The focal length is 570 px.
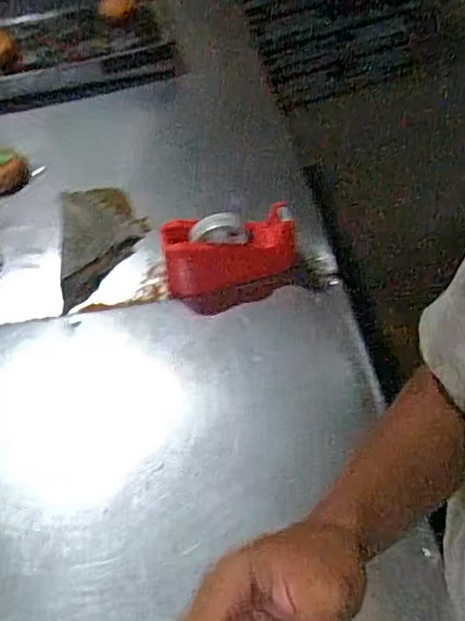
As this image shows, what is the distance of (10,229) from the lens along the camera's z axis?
36.60 inches

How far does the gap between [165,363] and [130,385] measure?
5.7 centimetres

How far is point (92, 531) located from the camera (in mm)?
660

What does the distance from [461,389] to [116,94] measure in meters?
0.986

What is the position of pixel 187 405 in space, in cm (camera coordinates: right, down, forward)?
(-6.1, 12.7, 74.9)

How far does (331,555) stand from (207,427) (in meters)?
0.428

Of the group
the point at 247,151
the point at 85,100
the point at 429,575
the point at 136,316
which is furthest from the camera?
the point at 85,100

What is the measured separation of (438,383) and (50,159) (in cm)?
115.0

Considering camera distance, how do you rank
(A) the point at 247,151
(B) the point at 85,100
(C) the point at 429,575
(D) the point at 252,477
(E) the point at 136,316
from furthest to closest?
(B) the point at 85,100 > (A) the point at 247,151 > (E) the point at 136,316 > (D) the point at 252,477 > (C) the point at 429,575

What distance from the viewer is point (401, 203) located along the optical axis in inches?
23.49

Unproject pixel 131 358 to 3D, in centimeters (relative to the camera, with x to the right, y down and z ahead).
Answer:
(-14.2, 6.7, 79.0)

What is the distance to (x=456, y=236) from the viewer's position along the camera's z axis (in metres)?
0.611

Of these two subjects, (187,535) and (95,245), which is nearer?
(187,535)

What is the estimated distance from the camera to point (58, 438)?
0.734 m

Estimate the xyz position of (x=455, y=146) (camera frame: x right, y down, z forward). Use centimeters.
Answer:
(21.4, -15.8, 55.2)

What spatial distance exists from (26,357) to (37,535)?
0.846 ft

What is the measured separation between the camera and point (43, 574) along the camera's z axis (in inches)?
24.97

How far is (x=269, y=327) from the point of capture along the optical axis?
820 millimetres

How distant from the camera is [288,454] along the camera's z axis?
0.723m

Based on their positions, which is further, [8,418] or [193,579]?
[8,418]

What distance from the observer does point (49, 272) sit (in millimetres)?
878

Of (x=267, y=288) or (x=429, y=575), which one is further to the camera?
(x=267, y=288)

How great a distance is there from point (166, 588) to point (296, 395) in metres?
0.287
